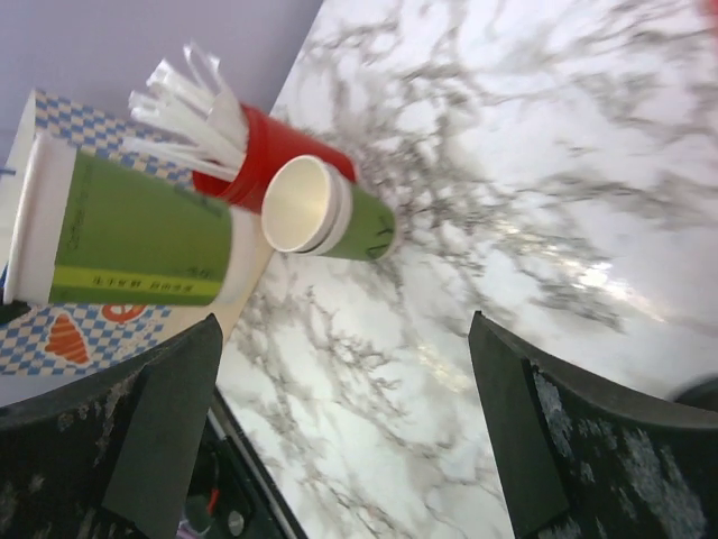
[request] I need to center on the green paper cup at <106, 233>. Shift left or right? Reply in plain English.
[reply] Measured against the claw, the green paper cup at <106, 233> lies left.
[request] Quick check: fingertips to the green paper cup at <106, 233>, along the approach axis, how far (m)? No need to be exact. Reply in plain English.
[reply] The forward distance from the fingertips along the tool axis to the green paper cup at <106, 233> is 0.07 m.
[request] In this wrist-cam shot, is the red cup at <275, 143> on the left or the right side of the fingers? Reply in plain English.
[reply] Horizontally, the red cup at <275, 143> is offset from the gripper to the left.
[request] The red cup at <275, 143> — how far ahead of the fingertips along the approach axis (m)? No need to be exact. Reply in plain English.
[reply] In the gripper's forward direction, the gap from the tips to the red cup at <275, 143> measures 0.30 m.
